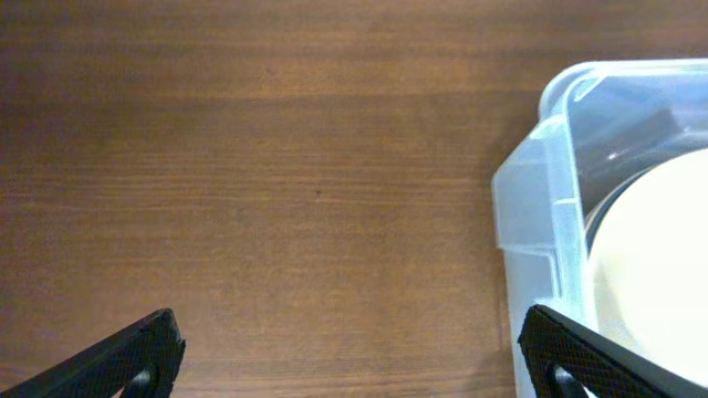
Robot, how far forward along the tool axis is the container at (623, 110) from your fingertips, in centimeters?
Estimated 15.6cm.
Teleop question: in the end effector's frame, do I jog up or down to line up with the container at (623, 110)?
You'd move up.
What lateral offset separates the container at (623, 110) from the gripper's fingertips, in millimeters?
It's 170mm to the right.
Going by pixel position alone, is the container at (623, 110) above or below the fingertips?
The container at (623, 110) appears above the fingertips in the shot.
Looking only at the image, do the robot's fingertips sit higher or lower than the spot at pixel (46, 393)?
In the image, the robot's fingertips appear higher than the spot at pixel (46, 393).
